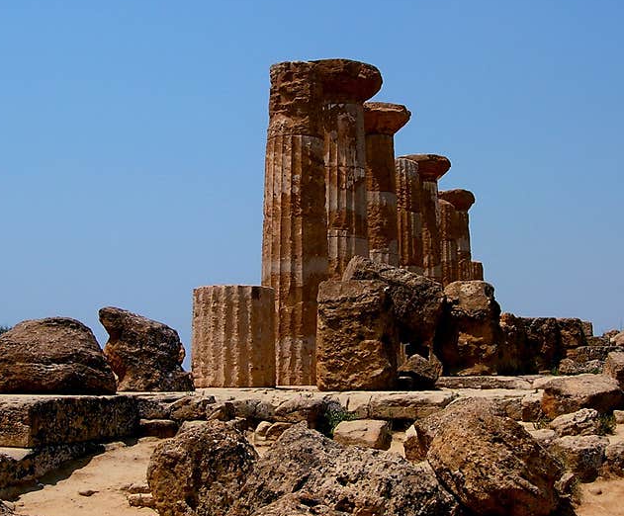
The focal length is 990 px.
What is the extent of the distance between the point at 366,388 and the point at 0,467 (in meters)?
4.32

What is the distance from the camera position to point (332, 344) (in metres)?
10.9

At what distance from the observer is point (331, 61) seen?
1774 centimetres

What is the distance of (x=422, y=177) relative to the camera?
1039 inches

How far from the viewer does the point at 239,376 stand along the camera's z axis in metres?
13.2

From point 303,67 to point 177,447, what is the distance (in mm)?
10820

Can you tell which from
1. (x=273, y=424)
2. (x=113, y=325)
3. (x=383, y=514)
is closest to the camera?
(x=383, y=514)

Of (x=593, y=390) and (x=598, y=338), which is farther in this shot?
(x=598, y=338)

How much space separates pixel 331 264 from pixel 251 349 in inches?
222

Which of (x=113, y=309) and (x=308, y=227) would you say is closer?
(x=113, y=309)

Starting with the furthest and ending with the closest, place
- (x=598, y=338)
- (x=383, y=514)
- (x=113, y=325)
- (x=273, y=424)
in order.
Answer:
1. (x=598, y=338)
2. (x=113, y=325)
3. (x=273, y=424)
4. (x=383, y=514)

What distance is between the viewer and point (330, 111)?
59.8 ft

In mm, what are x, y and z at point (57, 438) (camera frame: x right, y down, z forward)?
(-2173, 1543, 8437)

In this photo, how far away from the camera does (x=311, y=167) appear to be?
16.8m

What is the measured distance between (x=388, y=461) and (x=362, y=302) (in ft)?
15.8

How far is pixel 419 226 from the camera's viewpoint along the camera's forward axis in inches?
981

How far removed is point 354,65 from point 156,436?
995 cm

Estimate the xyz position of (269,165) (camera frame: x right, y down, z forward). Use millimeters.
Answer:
(-724, -1574, 16939)

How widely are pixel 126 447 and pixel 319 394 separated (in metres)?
2.02

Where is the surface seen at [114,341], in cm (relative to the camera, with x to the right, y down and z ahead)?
(-238, 100, 1189)

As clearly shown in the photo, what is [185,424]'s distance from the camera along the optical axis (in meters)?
9.35

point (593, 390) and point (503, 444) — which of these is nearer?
point (503, 444)

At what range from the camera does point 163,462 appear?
689 cm
